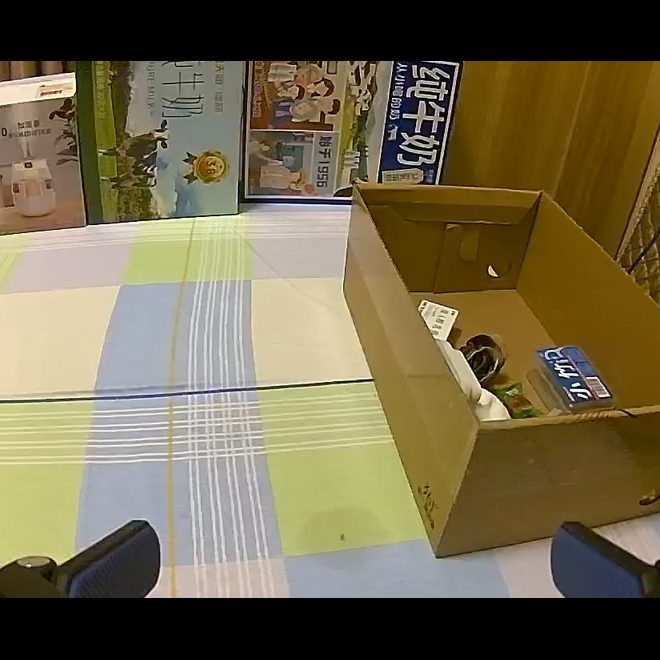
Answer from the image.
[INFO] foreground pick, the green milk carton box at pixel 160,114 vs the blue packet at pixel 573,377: The blue packet
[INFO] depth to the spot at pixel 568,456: 35 cm
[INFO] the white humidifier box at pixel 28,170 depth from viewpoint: 67 cm
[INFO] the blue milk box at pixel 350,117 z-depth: 76 cm
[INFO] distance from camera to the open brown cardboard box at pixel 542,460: 34 cm
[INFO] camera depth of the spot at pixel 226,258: 69 cm
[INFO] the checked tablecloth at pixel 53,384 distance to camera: 50 cm
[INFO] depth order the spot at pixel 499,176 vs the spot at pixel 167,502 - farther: The spot at pixel 499,176
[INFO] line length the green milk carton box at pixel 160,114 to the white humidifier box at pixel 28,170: 18 cm
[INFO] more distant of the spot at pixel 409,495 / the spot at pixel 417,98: The spot at pixel 417,98
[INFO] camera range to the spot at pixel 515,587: 37 cm
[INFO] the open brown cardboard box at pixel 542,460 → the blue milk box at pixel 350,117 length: 56 cm
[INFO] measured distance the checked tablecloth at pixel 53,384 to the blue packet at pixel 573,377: 47 cm
